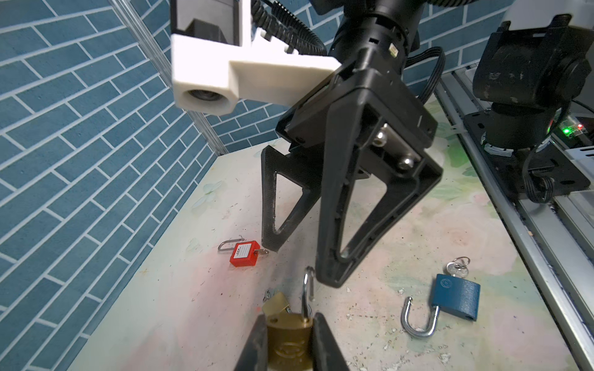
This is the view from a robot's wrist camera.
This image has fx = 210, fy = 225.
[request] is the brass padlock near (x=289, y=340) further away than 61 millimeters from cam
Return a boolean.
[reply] True
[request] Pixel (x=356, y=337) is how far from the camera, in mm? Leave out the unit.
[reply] 241
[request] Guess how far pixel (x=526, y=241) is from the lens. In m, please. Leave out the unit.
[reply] 0.235
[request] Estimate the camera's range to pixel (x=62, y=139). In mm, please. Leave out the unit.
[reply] 451
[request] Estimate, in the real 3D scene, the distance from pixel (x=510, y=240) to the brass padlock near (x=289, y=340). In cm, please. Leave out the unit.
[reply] 30.2
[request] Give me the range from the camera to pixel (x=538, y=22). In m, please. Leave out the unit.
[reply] 0.213
